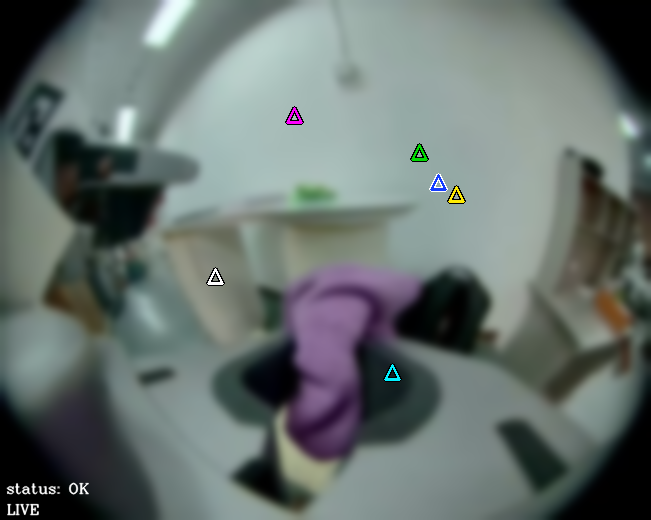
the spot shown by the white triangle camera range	60.3 cm
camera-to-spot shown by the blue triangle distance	47.5 cm
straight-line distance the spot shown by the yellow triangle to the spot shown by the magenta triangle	80.3 cm
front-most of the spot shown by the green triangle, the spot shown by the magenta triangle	the spot shown by the green triangle
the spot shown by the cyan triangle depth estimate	6.0 cm
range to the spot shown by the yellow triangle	45.9 cm
